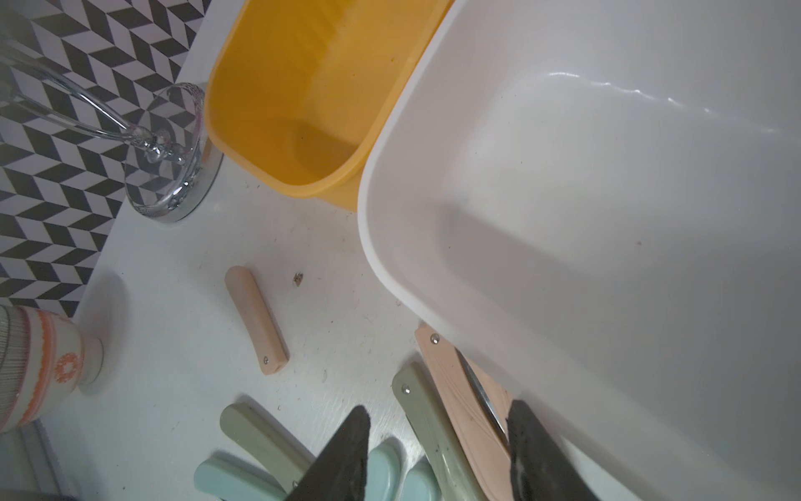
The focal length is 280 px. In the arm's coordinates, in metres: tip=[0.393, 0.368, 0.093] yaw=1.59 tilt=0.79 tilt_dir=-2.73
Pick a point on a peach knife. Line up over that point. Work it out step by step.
Peach knife: pixel (459, 377)
Where the gripper would land: (463, 384)
Error right in the picture ≈ -0.002 m
Error up in the picture ≈ 0.004 m
Picture right, in the arm's axes = (cos(yaw), sin(yaw)) = (cos(1.59), sin(1.59)) = (-0.019, 1.000)
Picture up, in the arm's axes = (-sin(yaw), cos(yaw)) = (-1.000, -0.019)
Move = error right × picture right + error up × picture up = -0.002 × (-0.019, 1.000) + 0.004 × (-1.000, -0.019) = (-0.004, -0.002) m
New position = tip + move = (0.393, 0.368) + (-0.004, -0.002) = (0.389, 0.366) m
Length of the move = √((-0.004)² + (-0.002)²) = 0.004 m
Lined up already (within 0.02 m)? 0.004 < 0.02, so yes
